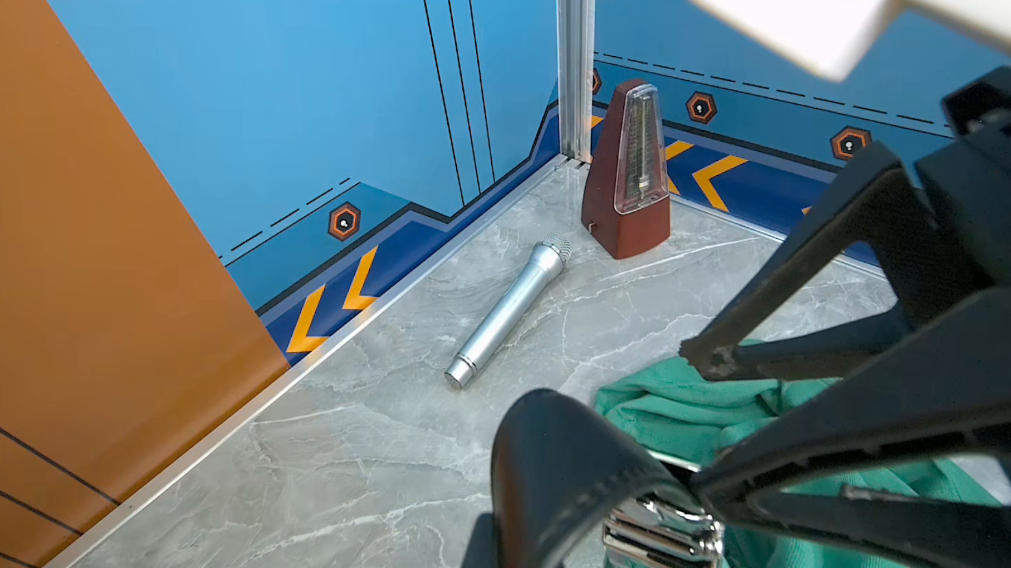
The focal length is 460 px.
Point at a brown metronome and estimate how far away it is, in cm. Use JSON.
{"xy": [626, 193], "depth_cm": 59.4}
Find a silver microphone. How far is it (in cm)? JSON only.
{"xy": [548, 256], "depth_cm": 59.1}
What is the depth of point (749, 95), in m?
0.639
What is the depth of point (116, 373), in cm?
43.1
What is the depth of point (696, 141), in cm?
72.4
